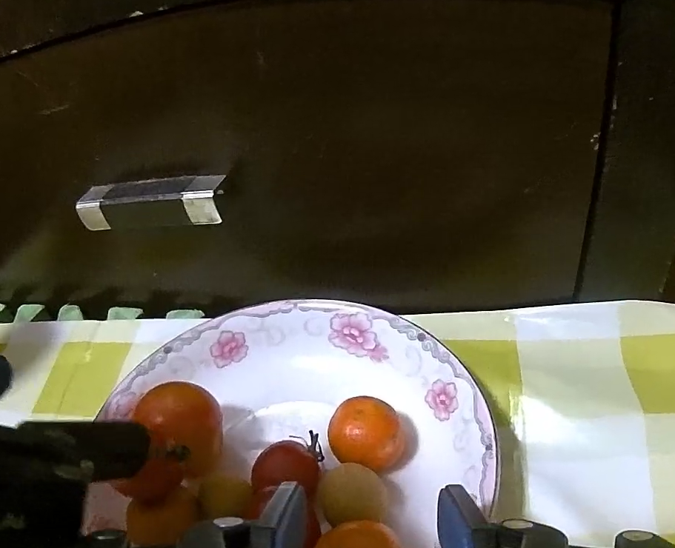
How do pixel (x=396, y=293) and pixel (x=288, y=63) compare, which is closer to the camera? pixel (x=288, y=63)
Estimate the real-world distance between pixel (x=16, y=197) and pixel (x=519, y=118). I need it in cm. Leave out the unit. 30.0
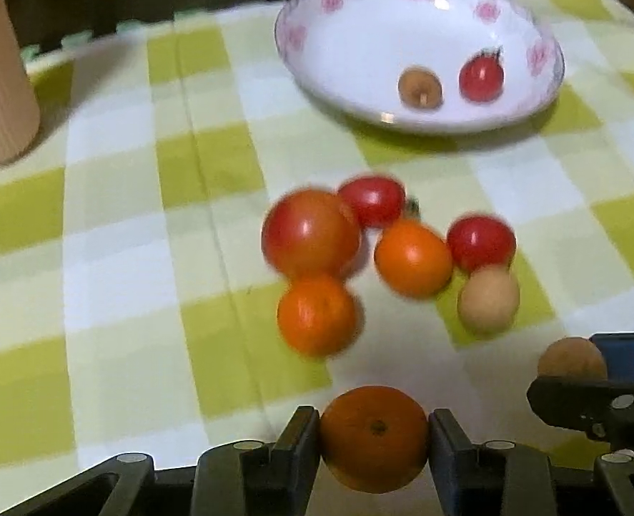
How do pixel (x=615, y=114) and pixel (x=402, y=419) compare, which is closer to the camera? pixel (x=402, y=419)
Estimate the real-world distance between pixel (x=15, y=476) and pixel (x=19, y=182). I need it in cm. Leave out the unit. 17.2
